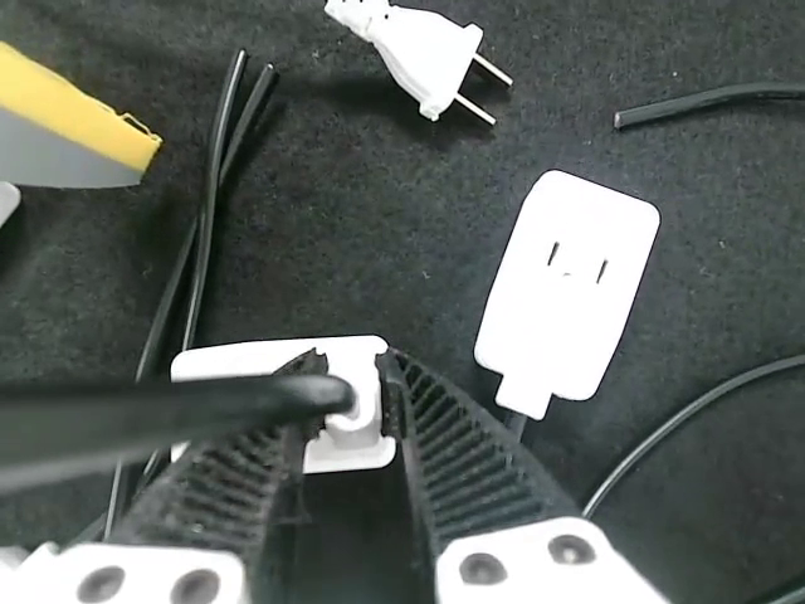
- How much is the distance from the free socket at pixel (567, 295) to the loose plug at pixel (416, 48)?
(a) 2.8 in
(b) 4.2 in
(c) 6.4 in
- a
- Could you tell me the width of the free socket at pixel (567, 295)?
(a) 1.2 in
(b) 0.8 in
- a
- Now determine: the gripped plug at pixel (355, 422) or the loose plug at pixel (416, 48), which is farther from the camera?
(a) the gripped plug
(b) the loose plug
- b
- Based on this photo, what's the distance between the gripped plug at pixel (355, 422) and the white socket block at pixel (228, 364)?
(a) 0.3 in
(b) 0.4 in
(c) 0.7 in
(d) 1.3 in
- d
